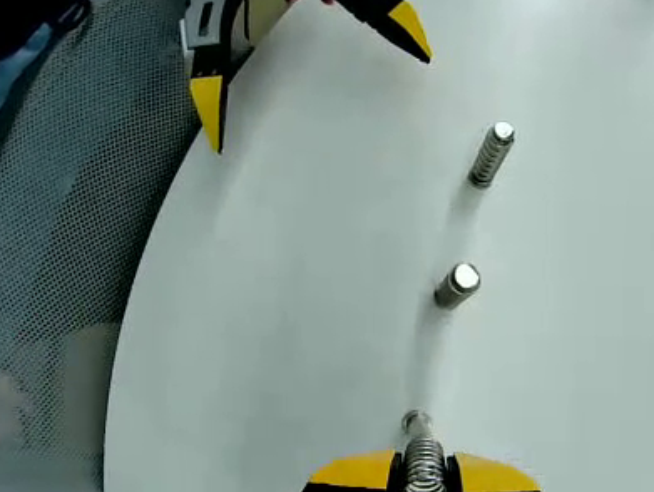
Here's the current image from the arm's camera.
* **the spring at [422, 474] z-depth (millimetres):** 87
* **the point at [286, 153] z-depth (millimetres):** 253
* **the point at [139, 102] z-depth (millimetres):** 262
